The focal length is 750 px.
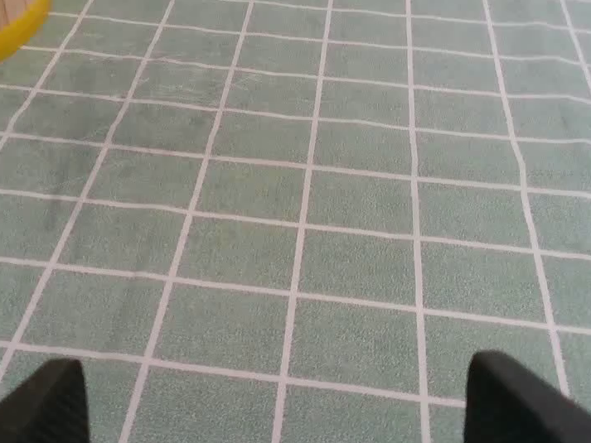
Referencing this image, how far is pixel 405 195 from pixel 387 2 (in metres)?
0.189

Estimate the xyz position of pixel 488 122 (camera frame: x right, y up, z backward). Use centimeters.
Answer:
(9.6, 5.0, -38.5)

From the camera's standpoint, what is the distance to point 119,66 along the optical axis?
40.5cm

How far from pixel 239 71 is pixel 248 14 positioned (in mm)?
65

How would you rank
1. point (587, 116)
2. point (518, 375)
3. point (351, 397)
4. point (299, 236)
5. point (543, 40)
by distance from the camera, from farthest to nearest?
point (543, 40)
point (587, 116)
point (299, 236)
point (351, 397)
point (518, 375)

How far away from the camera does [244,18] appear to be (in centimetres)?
45.1

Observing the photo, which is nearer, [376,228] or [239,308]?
[239,308]

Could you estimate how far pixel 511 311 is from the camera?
0.957 ft

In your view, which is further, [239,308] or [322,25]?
[322,25]

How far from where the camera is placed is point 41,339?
265mm

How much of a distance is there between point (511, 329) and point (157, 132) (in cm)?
18.5

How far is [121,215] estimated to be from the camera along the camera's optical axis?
1.039 feet

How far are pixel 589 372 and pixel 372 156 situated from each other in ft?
0.447

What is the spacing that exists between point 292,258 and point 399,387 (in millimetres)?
70

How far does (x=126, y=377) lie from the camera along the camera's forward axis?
25.6 cm

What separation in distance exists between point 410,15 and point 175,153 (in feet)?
0.642

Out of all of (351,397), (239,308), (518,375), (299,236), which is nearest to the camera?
(518,375)

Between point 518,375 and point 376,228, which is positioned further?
point 376,228

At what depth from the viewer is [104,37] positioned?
425 millimetres

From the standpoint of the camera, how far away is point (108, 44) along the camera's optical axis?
42.1 centimetres

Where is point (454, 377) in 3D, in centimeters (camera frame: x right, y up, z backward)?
(5.5, -5.4, -26.7)

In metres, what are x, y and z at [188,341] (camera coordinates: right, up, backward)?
(-0.039, -0.043, -0.270)

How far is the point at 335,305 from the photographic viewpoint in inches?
11.29
